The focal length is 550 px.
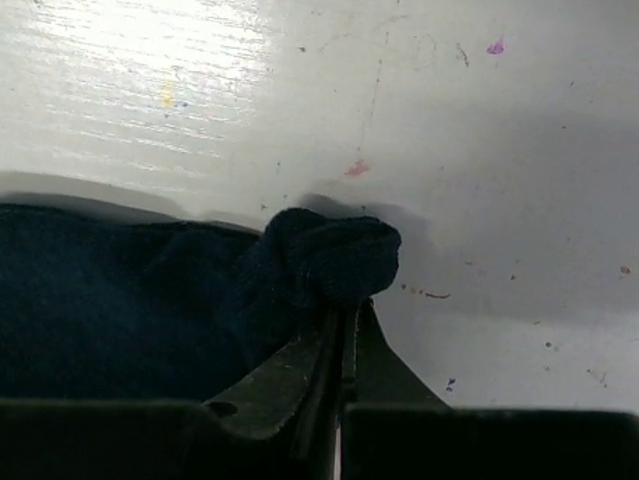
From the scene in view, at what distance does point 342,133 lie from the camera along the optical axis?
12.8 centimetres

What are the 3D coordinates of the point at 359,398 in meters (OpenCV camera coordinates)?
(0.006, 0.023, 0.081)

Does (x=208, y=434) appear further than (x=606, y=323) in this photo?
No

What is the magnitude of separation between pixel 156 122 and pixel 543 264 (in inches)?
4.06

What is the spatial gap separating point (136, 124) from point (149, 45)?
21 mm

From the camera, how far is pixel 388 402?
0.079 metres

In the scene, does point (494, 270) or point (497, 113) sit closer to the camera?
point (497, 113)

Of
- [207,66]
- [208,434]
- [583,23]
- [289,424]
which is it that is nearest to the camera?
[208,434]

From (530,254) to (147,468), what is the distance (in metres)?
0.123

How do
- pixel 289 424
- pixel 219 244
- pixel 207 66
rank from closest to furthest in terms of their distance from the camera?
pixel 289 424 → pixel 207 66 → pixel 219 244

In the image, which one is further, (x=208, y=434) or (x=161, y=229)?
(x=161, y=229)

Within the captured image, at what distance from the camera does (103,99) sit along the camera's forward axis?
0.443 ft

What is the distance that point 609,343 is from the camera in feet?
0.487

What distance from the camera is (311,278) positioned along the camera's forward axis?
0.134 m

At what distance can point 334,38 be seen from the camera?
11.6 cm

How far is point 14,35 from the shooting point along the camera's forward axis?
0.130 meters

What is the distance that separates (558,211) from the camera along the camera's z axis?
0.128m

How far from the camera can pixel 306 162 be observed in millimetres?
134

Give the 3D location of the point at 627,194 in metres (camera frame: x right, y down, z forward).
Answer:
(0.072, -0.011, 0.122)

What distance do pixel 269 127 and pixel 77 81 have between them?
4.7 cm

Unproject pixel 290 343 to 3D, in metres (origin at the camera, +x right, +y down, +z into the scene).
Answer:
(-0.005, 0.020, 0.108)

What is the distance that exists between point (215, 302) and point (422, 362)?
6.4 cm

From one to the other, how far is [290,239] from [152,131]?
0.140ft
